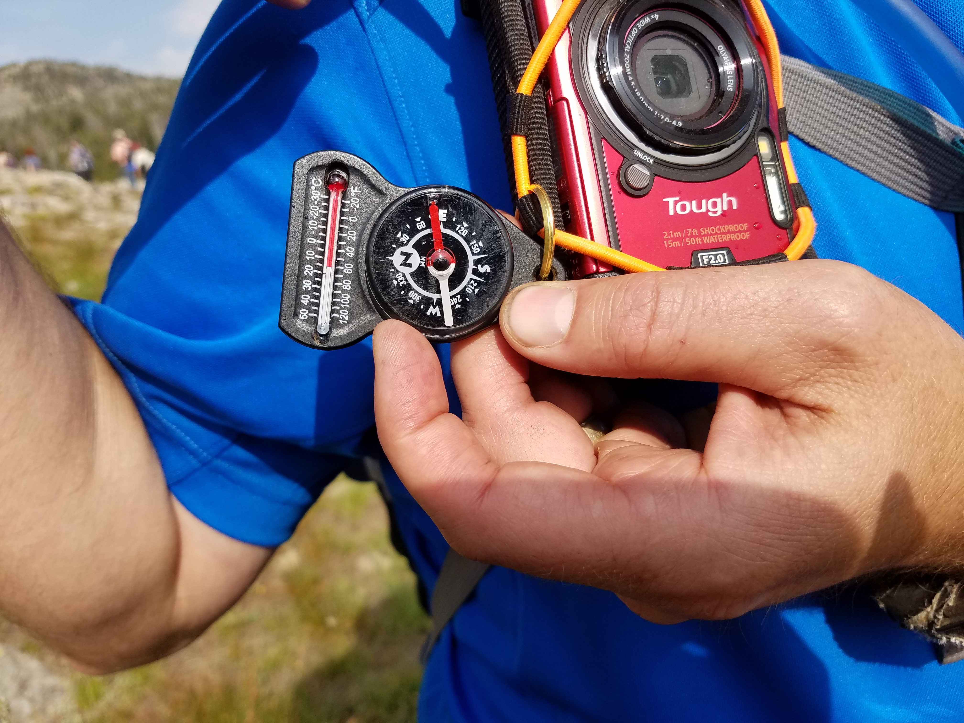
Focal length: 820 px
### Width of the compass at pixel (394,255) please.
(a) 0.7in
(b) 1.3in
b

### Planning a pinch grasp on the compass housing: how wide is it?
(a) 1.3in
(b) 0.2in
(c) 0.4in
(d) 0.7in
a

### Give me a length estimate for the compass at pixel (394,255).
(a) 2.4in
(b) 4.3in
a

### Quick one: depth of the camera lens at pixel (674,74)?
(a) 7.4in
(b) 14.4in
a

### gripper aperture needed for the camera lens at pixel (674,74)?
0.9in.

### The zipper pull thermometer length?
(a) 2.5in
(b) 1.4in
b

